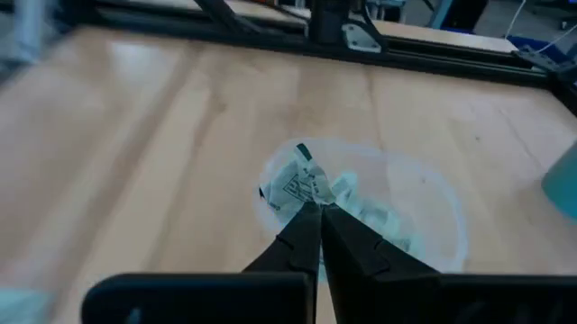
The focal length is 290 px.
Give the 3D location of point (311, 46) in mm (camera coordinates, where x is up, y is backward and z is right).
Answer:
(175, -434, 32)

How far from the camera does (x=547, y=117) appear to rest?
406 millimetres

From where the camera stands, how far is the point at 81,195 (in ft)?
0.775

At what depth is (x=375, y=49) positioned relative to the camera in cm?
43.7

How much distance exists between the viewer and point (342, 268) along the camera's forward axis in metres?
0.077

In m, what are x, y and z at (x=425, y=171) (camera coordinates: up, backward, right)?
(-0.008, -0.304, 0.141)

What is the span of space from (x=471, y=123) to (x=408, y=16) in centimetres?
220.9

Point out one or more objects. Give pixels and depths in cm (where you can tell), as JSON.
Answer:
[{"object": "sachet", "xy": [293, 184]}, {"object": "container", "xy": [424, 211], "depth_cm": 26.8}]

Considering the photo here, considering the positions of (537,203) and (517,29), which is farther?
(517,29)

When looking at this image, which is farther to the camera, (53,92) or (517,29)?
(517,29)

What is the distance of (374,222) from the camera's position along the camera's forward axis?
0.770 feet

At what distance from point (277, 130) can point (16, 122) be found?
0.837 feet

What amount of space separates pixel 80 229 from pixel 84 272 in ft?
0.117

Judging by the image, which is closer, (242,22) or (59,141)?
(59,141)

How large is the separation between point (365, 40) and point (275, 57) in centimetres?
13.6

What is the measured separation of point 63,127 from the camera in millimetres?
285

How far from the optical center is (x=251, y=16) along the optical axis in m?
0.475

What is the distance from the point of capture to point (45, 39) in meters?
0.366
